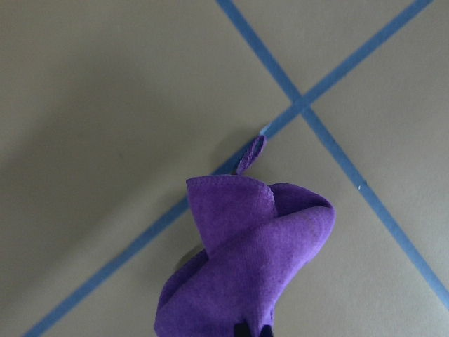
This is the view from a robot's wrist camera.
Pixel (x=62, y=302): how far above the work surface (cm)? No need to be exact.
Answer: around 0 cm
